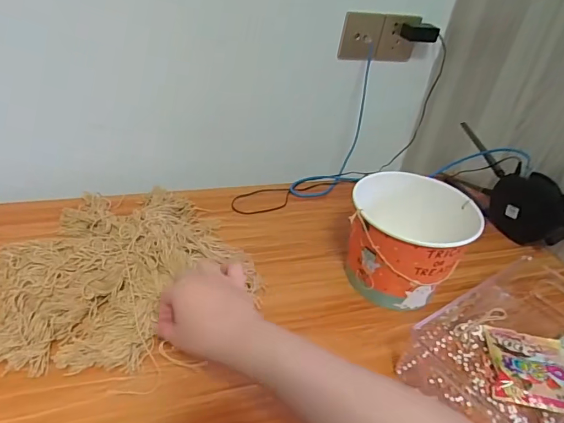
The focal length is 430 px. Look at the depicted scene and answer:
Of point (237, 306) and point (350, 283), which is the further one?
point (350, 283)

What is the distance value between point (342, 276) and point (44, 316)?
0.398 meters

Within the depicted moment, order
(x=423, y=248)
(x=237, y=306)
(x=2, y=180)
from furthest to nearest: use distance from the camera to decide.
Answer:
(x=2, y=180), (x=423, y=248), (x=237, y=306)

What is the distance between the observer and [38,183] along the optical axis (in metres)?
0.972

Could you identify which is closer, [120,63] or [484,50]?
[484,50]

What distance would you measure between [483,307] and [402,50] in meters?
0.582

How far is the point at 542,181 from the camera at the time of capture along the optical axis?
711 millimetres

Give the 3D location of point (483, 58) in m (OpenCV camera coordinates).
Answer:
(0.388, -0.296, 0.864)

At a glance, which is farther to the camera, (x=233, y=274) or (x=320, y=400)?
(x=233, y=274)

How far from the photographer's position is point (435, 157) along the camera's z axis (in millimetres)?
1040

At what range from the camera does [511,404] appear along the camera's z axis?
1.654 ft

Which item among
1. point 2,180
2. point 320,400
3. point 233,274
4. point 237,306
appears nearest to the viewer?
point 320,400

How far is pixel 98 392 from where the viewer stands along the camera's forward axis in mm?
454

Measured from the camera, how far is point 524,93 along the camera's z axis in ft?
2.550

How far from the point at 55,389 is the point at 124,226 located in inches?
8.81

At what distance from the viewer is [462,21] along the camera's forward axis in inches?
35.69

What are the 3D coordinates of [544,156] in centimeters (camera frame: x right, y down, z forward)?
(43.3, -9.2, 74.7)

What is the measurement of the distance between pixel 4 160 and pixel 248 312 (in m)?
0.807

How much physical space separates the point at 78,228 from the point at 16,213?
0.382 feet

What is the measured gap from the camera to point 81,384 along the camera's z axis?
458 mm

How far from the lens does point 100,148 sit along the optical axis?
101.4 cm

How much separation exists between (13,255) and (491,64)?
0.877 m

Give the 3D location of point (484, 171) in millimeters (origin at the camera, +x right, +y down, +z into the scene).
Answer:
(362, -73, 804)
